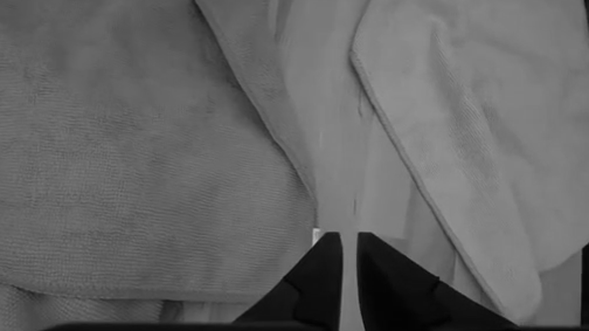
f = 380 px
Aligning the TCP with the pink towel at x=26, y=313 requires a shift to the left.
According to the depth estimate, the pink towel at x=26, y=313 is 0.183 m from the camera.
